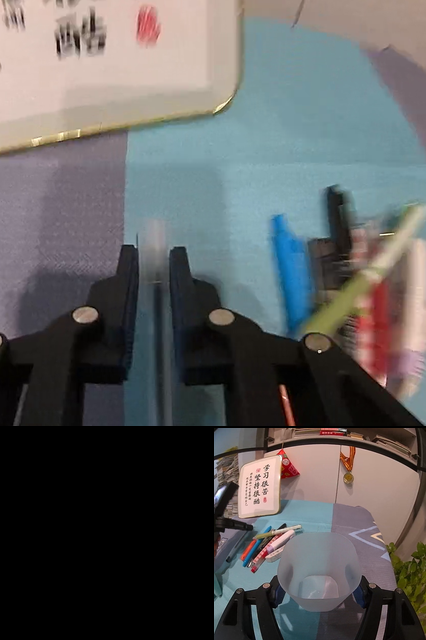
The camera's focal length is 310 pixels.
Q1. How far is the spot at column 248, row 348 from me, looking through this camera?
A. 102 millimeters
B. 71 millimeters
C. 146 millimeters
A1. B.

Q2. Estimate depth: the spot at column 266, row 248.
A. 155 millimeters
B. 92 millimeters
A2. A.

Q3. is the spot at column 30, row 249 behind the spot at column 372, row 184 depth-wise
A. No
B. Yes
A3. A.

